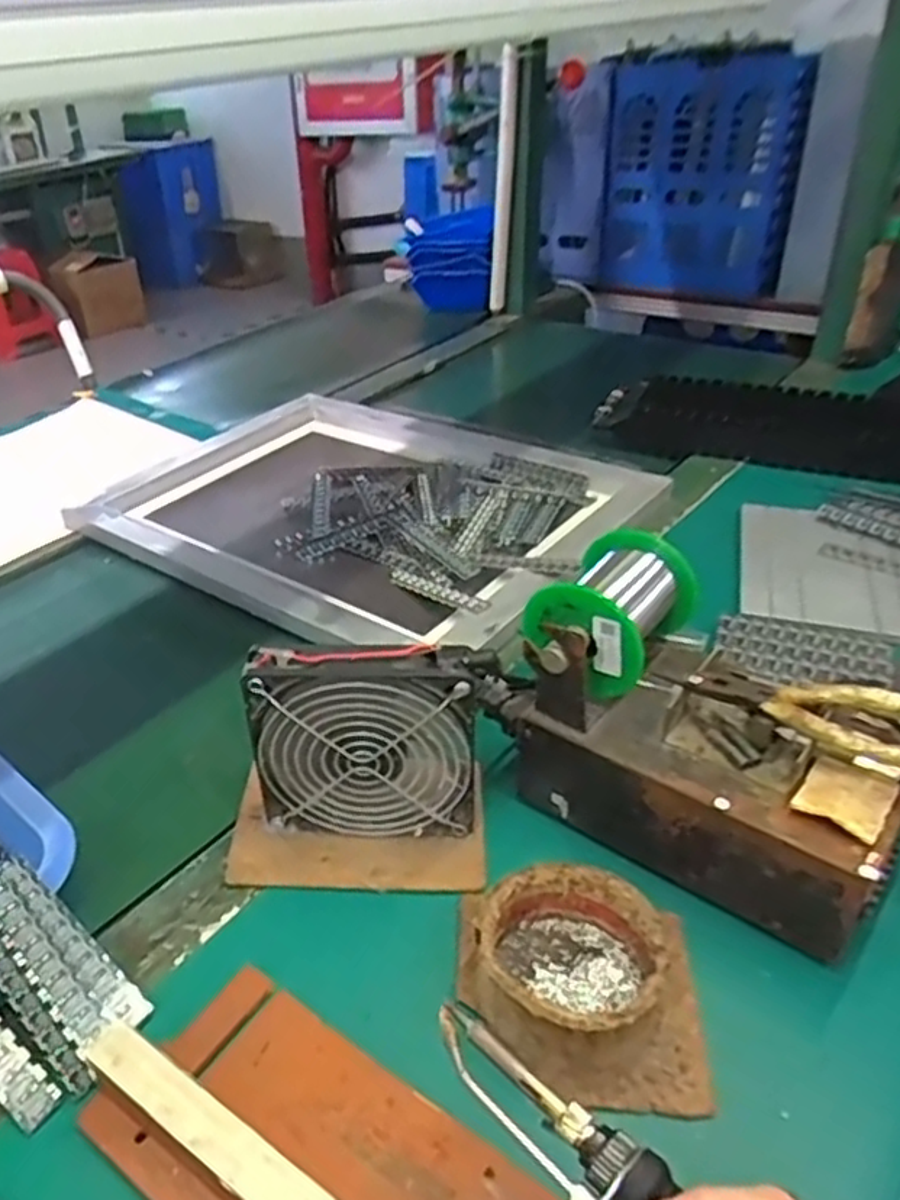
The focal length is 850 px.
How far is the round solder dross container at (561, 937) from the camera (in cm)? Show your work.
Edges: (477, 946), (666, 946)
True span ≈ 8.9 cm
Apparent span = 666 - 477 = 189 px
Distance = focal length · true span / apparent span = 850 · 8.9 / 189 = 40.0 cm
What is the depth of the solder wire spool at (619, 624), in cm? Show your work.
Edges: (631, 528), (526, 657)
True span ≈ 9.2 cm
Apparent span = √((631 - 526)² + (657 - 528)²) = 166 px
Distance = focal length · true span / apparent span = 850 · 9.2 / 166 = 47.1 cm
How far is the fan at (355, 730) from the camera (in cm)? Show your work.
Edges: (242, 672), (500, 672)
True span ≈ 14.1 cm
Apparent span = 500 - 242 = 258 px
Distance = focal length · true span / apparent span = 850 · 14.1 / 258 = 46.5 cm
